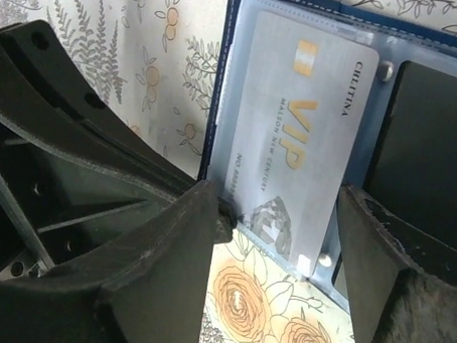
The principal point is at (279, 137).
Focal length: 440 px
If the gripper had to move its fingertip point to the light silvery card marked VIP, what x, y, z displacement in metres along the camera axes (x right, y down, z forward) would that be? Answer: (0.012, -0.042, -0.003)
